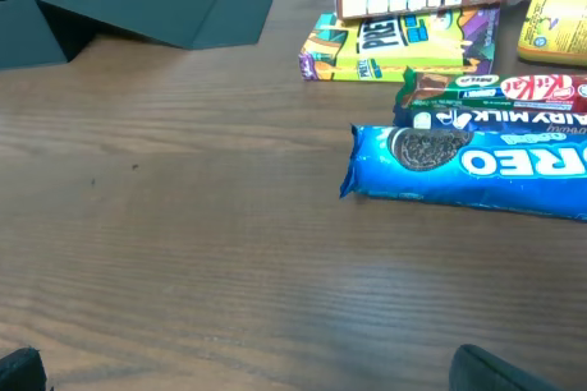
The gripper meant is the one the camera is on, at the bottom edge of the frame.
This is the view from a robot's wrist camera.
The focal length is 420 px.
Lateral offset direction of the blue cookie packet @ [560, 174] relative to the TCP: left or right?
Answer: Looks like right.
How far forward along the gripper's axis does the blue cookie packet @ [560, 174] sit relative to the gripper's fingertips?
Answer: Estimated 136 millimeters.
